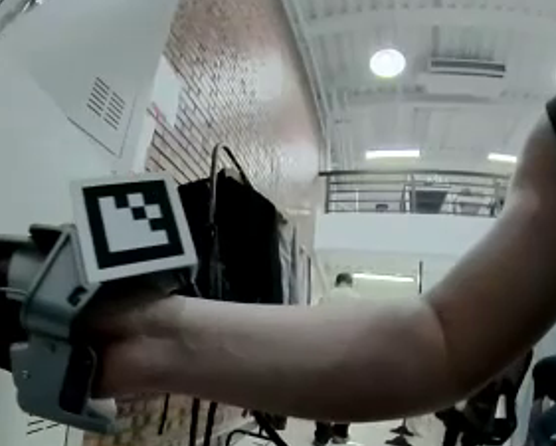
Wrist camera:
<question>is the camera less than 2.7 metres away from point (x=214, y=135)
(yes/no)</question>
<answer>Yes.</answer>
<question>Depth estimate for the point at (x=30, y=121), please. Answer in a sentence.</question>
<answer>The depth is 0.303 metres.</answer>
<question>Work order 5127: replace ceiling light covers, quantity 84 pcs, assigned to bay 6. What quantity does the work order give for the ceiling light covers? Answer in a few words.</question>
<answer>84 pcs</answer>
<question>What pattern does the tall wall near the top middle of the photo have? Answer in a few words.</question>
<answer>Rows of bricks</answer>
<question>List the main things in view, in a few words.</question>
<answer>Arm, marker, dark hanging item, wall, railing, ceiling lights, person</answer>
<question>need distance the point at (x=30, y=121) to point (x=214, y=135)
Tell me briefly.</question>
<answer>Looks like 1.468 metres.</answer>
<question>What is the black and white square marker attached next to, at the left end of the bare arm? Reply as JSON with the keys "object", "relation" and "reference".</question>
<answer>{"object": "square marker", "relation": "next to", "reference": "wrist"}</answer>
